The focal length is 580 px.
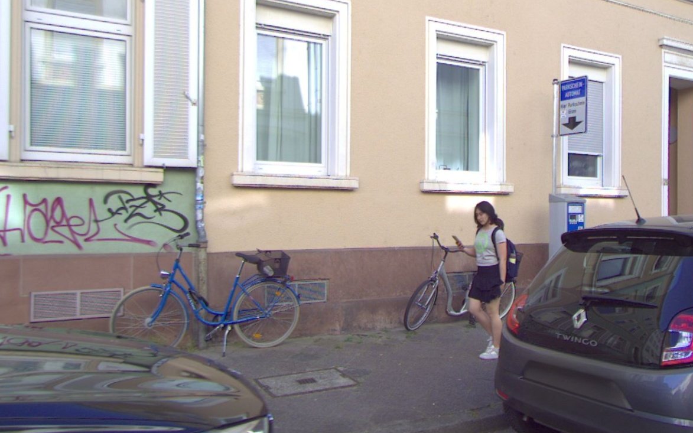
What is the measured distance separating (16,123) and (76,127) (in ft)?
1.68

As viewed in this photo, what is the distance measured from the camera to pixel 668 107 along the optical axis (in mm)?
11019

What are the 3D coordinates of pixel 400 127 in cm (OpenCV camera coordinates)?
(69, -109, 731)

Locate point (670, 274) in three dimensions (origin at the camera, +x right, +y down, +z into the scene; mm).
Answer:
(1698, 294, 2956)

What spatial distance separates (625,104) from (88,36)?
25.7ft

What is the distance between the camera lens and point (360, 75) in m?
7.06

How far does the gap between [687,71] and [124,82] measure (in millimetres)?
9197

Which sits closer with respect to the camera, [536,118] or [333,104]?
[333,104]

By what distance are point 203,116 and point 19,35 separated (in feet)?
5.87

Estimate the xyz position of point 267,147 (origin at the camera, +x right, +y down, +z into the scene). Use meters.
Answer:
(-0.95, -0.81, 7.11)

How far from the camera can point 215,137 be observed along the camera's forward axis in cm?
628

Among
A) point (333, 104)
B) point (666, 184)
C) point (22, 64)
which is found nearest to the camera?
point (22, 64)

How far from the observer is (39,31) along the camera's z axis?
5817mm

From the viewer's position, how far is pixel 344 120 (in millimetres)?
6955

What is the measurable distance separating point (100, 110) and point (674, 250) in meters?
5.37

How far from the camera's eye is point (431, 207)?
753 centimetres

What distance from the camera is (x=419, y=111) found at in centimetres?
745

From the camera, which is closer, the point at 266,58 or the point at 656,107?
the point at 266,58

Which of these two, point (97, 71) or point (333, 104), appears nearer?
point (97, 71)

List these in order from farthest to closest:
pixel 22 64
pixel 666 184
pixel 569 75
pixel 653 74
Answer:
1. pixel 666 184
2. pixel 653 74
3. pixel 569 75
4. pixel 22 64

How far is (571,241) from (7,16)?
5258 millimetres

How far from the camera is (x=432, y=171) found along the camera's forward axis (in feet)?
25.3

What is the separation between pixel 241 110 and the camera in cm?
642
